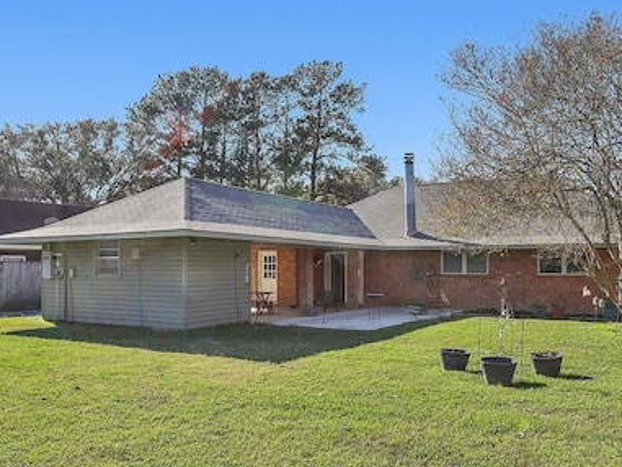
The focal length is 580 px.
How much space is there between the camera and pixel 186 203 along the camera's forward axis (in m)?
14.6

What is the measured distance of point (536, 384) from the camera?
23.0 ft

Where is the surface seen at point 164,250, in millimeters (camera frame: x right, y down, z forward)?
(-3216, 403, 13204)

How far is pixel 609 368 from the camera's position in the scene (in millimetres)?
8018

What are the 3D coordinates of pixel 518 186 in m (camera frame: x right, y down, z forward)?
(4.32, -0.97, 11.88)

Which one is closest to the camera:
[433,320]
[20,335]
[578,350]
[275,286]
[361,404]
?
[361,404]

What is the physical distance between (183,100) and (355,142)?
1141 centimetres

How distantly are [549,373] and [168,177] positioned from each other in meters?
33.8

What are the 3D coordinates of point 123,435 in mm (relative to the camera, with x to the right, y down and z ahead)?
(-1660, 1798, 5211)

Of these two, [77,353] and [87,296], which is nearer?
[77,353]

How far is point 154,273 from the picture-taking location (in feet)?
44.0

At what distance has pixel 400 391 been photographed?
21.9 feet

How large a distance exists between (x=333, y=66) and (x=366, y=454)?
3540 cm

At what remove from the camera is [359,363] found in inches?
335

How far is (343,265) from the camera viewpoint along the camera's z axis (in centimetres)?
1975

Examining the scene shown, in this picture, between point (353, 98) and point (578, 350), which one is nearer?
point (578, 350)

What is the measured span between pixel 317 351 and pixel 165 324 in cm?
470

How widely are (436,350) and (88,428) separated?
19.9 feet

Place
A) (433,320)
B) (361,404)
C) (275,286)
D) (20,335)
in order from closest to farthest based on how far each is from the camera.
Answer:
1. (361,404)
2. (20,335)
3. (433,320)
4. (275,286)

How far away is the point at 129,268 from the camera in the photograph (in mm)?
13890

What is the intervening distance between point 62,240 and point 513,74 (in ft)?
35.5

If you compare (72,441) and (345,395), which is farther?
(345,395)

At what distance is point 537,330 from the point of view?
12.4m
